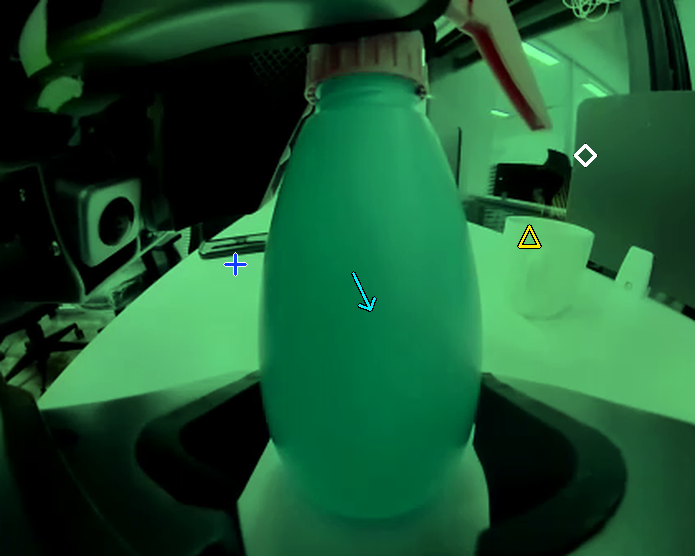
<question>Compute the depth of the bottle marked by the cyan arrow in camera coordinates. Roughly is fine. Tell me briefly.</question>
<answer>5 centimeters, roughly.</answer>
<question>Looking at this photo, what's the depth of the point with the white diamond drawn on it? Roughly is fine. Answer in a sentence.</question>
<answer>That's 24 centimeters.</answer>
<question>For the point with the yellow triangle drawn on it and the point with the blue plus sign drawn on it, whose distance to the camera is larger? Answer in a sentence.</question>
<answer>The point with the blue plus sign drawn on it, I'd say.</answer>
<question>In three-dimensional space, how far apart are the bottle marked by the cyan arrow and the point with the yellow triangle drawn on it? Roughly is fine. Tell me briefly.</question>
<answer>Estimated: 18 centimeters.</answer>
